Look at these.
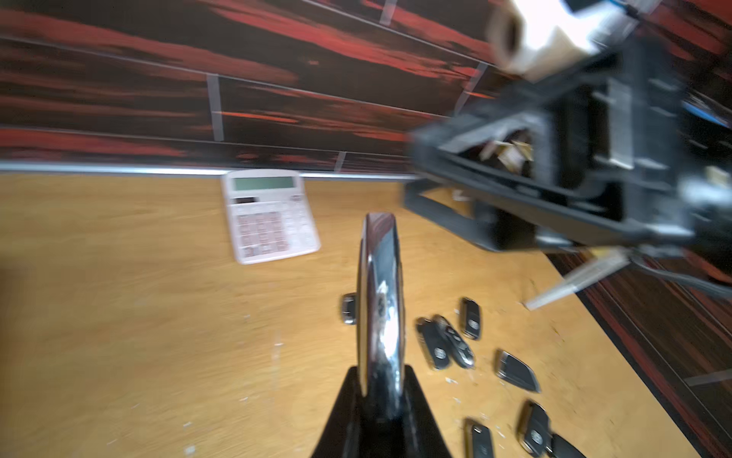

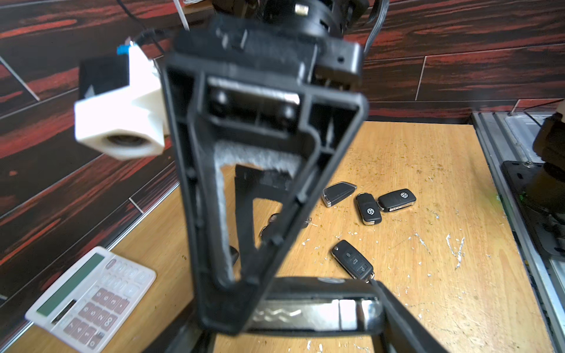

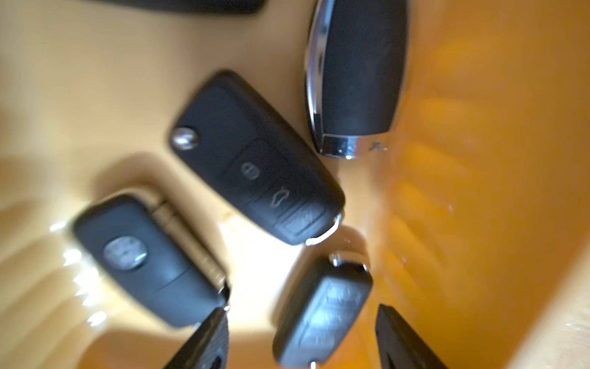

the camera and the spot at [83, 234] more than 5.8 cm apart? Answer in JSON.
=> {"result": true}
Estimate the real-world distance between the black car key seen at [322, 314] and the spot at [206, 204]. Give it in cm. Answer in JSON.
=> {"result_cm": 7.7}
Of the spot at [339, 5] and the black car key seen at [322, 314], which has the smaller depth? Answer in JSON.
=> {"result": "spot at [339, 5]"}
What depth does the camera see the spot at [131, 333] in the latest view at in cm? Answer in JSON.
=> {"result_cm": 12.5}
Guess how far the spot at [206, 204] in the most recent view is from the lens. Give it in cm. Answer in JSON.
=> {"result_cm": 10.3}
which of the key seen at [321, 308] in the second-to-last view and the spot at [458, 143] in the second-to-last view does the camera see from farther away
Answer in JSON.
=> {"result": "spot at [458, 143] in the second-to-last view"}
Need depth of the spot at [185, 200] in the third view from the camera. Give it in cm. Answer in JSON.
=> {"result_cm": 10.1}
